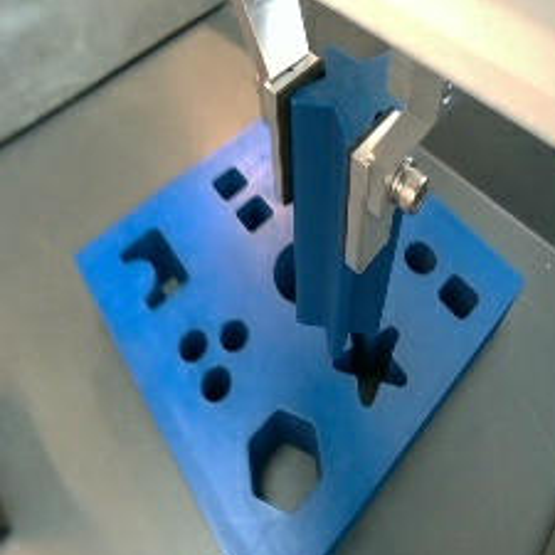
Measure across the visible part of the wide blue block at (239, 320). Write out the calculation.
True size: about 24.2 cm
Edge pixels: (114, 224), (405, 448)
Size in pixels = sqrt((405 - 114)^2 + (448 - 224)^2) = 367 px
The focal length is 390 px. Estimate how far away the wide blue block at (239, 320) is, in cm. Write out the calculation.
Distance = focal length * true size / size in pixels = 390 * 24.2 / 367 = 25.7 cm
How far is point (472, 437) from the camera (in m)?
0.273
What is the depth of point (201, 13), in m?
0.511
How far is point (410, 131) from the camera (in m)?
0.105
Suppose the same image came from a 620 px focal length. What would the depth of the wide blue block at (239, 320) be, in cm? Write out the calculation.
Distance = focal length * true size / size in pixels = 620 * 24.2 / 367 = 40.9 cm
